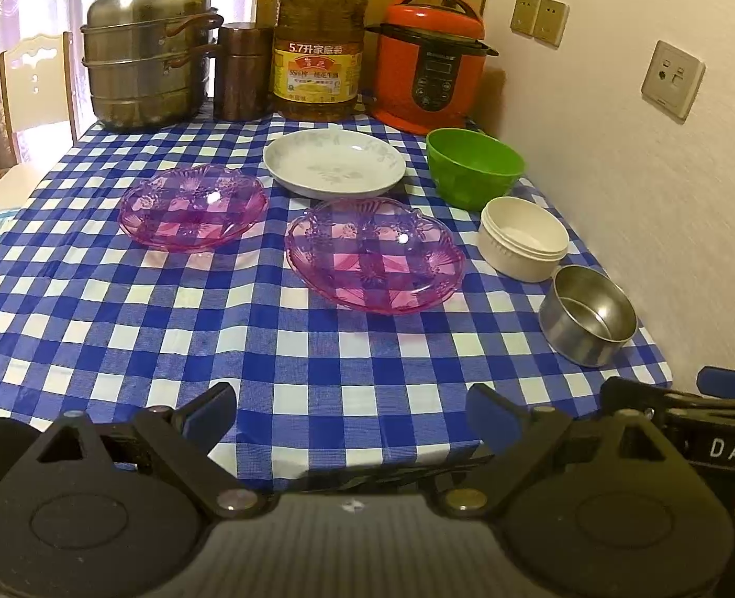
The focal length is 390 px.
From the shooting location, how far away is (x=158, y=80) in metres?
0.555

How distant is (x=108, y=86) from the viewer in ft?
1.700

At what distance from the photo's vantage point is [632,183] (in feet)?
1.409

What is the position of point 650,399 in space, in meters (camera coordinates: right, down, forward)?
(0.118, 0.042, 0.126)

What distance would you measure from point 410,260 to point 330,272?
0.095 metres

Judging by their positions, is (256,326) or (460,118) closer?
(256,326)

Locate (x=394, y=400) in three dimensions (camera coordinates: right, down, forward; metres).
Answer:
(0.022, 0.083, 0.313)

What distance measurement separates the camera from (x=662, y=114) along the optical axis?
35.1 cm

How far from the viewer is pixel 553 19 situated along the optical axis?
499mm

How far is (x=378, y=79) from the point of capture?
26.66 inches

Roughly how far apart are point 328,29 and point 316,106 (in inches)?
6.07

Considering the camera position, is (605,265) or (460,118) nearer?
(605,265)

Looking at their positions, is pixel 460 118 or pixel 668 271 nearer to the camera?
pixel 668 271

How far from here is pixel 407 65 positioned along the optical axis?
0.610 meters

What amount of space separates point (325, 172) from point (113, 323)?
360 millimetres

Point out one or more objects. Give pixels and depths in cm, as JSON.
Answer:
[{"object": "white plate", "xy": [335, 161], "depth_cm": 57.1}]

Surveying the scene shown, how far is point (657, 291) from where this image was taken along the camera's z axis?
1.326 feet

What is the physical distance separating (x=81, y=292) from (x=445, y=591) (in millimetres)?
431
